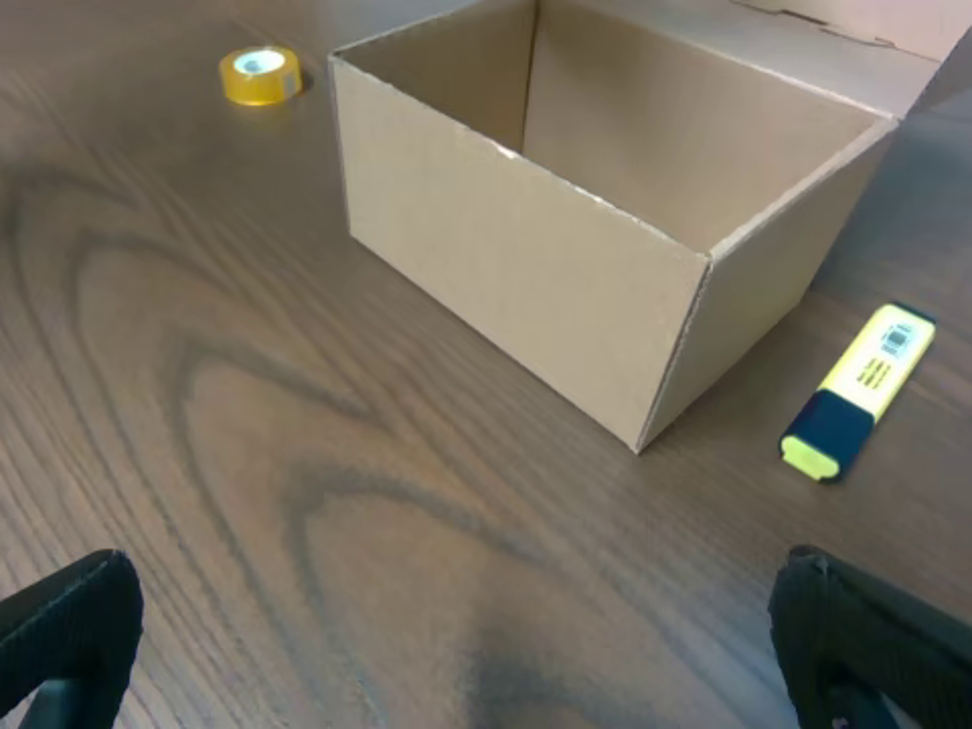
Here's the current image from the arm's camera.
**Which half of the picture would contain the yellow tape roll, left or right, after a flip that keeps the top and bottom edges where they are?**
right

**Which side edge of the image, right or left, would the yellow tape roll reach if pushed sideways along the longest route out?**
right

